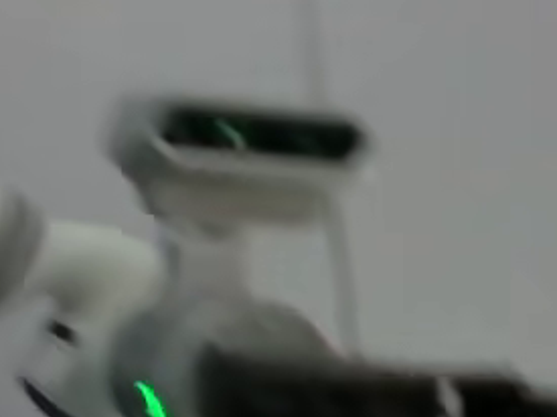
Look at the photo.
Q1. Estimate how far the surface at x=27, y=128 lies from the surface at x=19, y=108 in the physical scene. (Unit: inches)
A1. ~0.6 in

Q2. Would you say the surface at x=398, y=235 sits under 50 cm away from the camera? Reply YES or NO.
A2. NO

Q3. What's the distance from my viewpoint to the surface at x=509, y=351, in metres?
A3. ~0.861 m

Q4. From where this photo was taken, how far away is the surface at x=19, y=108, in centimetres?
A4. ~81.1 cm

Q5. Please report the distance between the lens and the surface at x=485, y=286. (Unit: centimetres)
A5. ~85.7 cm

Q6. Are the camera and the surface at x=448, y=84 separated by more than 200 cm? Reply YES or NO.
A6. NO

